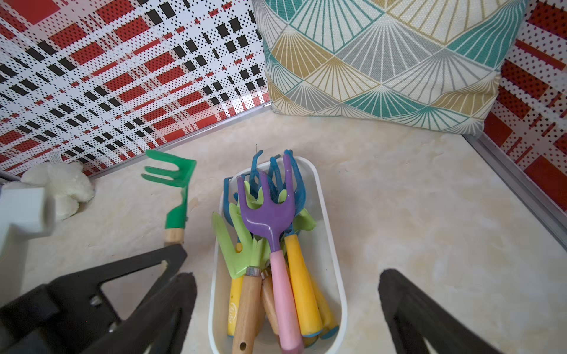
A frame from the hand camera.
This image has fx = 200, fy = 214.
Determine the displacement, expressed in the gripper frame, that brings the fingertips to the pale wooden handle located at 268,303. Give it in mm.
Left by 21 millimetres, then down by 156 millimetres, then forward by 91 millimetres.
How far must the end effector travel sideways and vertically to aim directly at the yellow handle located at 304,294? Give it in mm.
Right by 22 millimetres, then down by 130 millimetres.
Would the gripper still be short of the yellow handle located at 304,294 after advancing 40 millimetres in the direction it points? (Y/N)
Y.
